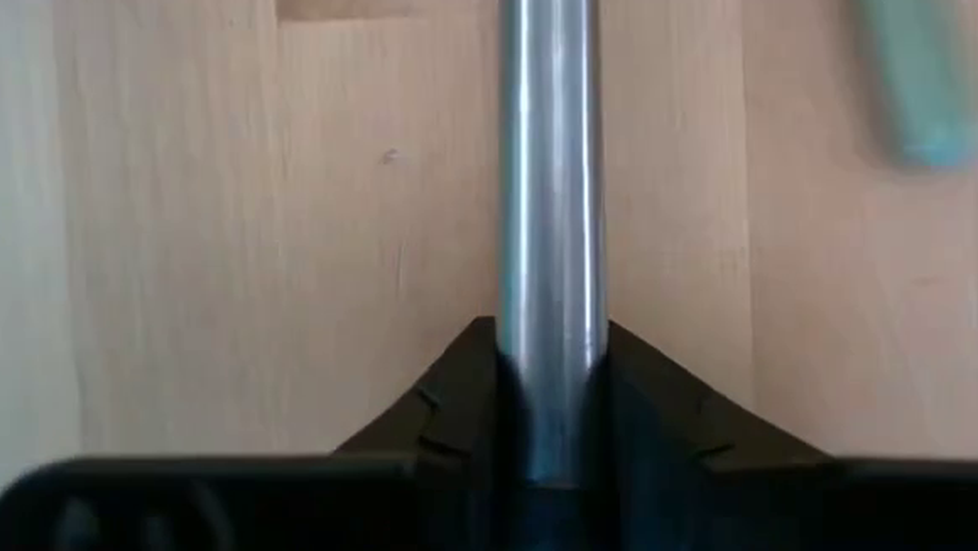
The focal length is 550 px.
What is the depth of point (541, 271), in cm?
8.6
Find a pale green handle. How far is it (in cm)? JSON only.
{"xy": [912, 66], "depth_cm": 10.9}
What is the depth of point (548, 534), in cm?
8.0
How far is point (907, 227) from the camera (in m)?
0.110
